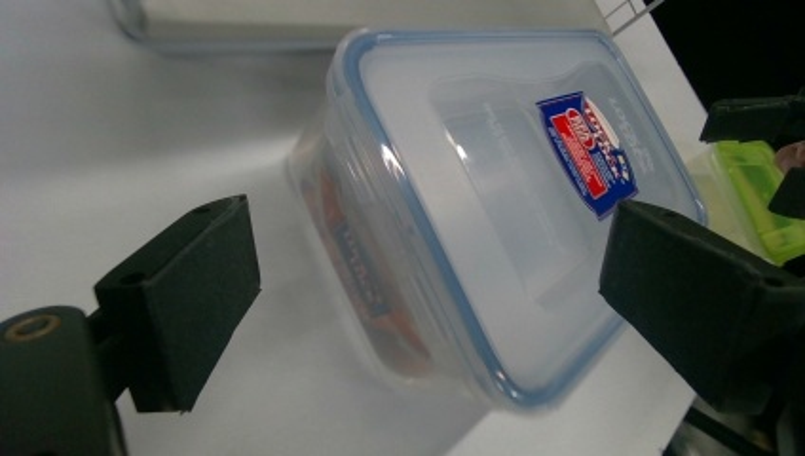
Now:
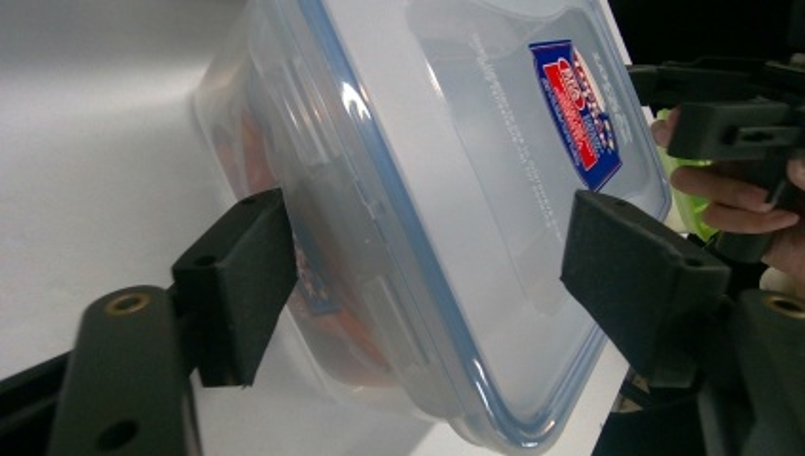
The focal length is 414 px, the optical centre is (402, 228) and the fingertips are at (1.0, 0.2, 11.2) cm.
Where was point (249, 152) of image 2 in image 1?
[326, 197]
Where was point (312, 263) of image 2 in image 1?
[370, 275]
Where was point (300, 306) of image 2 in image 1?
[363, 311]
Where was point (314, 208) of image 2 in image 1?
[368, 233]
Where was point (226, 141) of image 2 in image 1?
[310, 190]
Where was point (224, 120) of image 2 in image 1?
[309, 176]
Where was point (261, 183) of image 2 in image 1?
[333, 218]
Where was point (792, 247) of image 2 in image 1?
out of view
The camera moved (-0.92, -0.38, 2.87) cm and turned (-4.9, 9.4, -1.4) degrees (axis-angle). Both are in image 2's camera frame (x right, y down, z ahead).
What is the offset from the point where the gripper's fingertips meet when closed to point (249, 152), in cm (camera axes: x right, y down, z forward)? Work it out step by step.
In image 1: (326, 197)
Lens distortion: small
Without the rotation = (326, 197) rotated by (4.9, -9.4, 1.4) degrees = (253, 156)
Shift in x = 253 − 249 = 4 px, too small to triangulate
Depth by eye ≈ 9.8 cm
Right of the camera = (x − centre x) × depth ÷ focal length = (249 − 402) × 9.8 ÷ 414 = -3.6 cm
Down from the camera = (y − centre y) × depth ÷ focal length = (152 − 228) × 9.8 ÷ 414 = -1.8 cm
Offset = (right, down, depth) − fingertips = (-3.6, -1.8, 9.8) − (1.0, 0.2, 11.2) = (-4.6, -2.0, -1.4) cm
Between the fingers? no
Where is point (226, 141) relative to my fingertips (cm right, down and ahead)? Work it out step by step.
In image 1: (310, 190)
Lens distortion: small
Without the rotation = (310, 190) rotated by (4.9, -9.4, 1.4) degrees = (235, 148)
Shift in x = 235 − 226 = 9 px, too small to triangulate
Depth by eye ≈ 11.8 cm
Right of the camera = (x − centre x) × depth ÷ focal length = (226 − 402) × 11.8 ÷ 414 = -5.0 cm
Down from the camera = (y − centre y) × depth ÷ focal length = (141 − 228) × 11.8 ÷ 414 = -2.5 cm
Offset = (right, down, depth) − fingertips = (-5.0, -2.5, 11.8) − (1.0, 0.2, 11.2) = (-6.0, -2.7, 0.6) cm
Between the fingers? no
